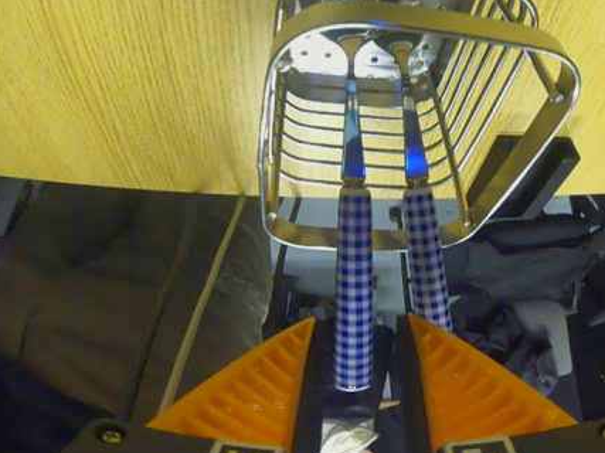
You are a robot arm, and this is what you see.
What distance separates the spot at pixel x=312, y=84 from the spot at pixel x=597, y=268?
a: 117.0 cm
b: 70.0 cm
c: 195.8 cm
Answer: a: 117.0 cm
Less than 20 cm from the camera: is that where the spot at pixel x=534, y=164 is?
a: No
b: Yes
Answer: a: No
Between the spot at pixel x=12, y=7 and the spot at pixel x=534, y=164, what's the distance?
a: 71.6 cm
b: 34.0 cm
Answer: b: 34.0 cm
